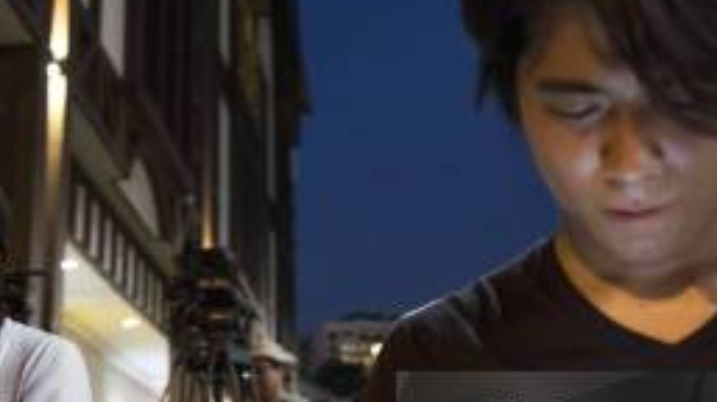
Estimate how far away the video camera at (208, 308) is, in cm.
310.4
